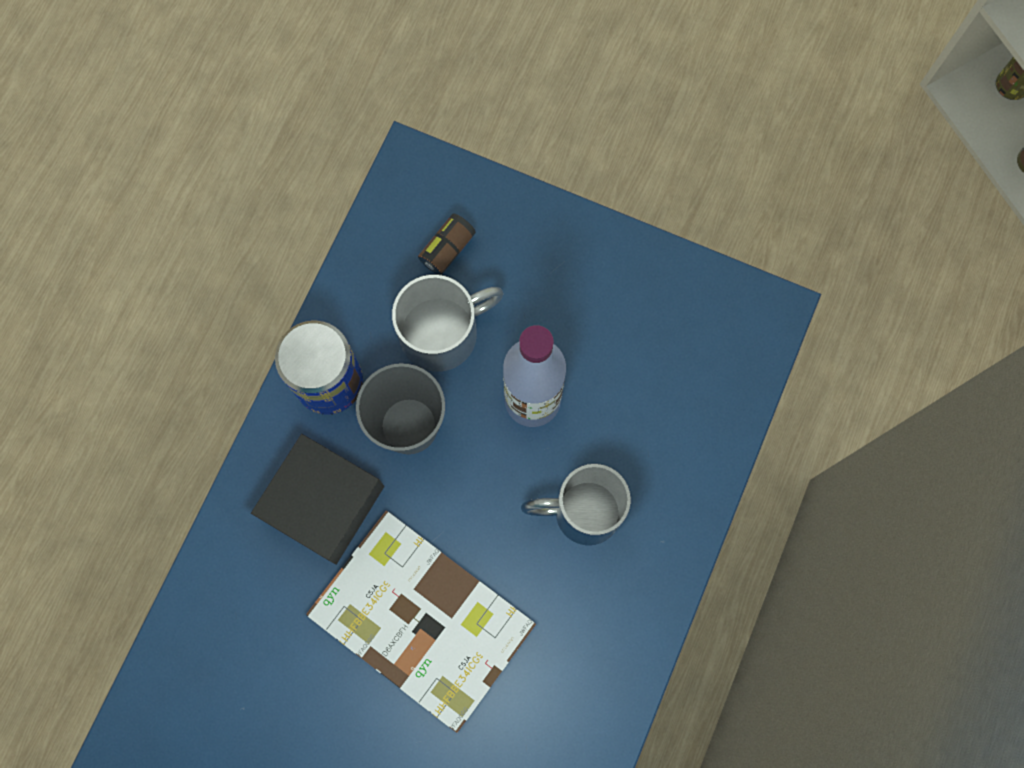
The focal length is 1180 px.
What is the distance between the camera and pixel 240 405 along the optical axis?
2.136 metres

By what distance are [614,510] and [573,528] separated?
0.107 meters

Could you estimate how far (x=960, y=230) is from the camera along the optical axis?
221.0cm

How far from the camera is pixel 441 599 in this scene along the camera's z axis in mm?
1190

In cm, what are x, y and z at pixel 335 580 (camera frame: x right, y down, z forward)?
(-17.9, 19.9, 119.5)

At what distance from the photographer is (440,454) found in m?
1.244

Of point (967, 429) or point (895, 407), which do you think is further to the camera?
point (895, 407)

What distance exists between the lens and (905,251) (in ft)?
7.221

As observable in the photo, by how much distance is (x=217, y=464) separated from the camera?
211.1 cm

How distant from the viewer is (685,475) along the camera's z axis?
48.74 inches

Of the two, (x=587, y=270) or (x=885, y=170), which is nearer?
(x=587, y=270)

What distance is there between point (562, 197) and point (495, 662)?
1.672 feet

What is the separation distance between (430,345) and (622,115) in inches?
45.15

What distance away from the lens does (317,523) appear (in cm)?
117.6

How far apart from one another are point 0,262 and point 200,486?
0.582 m

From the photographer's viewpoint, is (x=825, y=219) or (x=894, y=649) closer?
(x=894, y=649)

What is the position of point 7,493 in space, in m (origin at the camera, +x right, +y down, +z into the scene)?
(-0.900, 0.195, 2.100)
